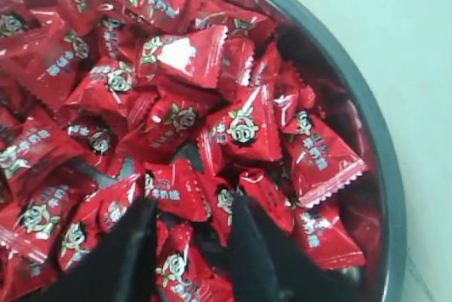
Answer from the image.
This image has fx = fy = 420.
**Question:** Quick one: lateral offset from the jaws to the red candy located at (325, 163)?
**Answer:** Right by 5.4 cm.

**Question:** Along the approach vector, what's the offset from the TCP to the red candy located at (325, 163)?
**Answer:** About 5.2 cm.

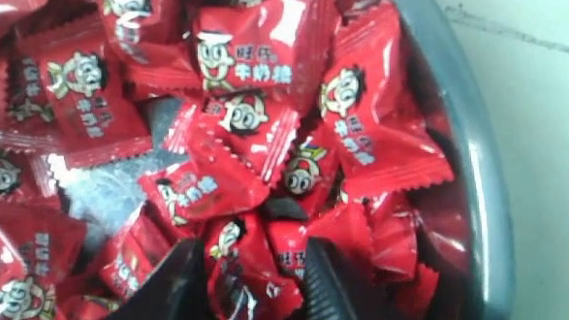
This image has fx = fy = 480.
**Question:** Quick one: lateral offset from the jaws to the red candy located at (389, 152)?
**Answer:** Right by 3.2 cm.

